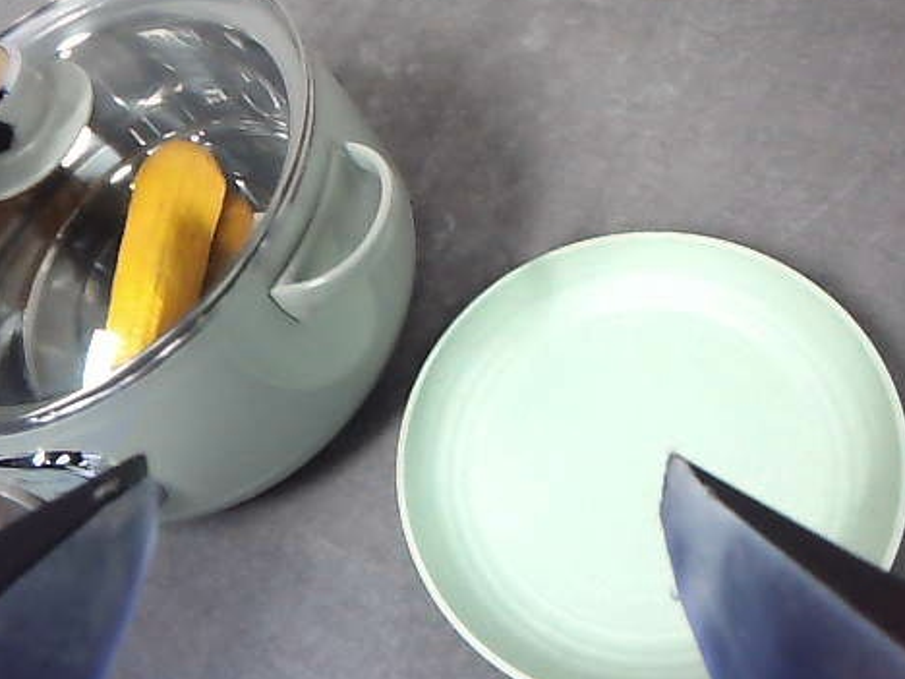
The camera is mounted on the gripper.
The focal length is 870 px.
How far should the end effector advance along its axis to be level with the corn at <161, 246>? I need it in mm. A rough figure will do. 279 mm
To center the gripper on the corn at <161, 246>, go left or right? Left
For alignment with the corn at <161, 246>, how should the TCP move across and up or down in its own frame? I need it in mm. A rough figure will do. Left 116 mm and down 49 mm
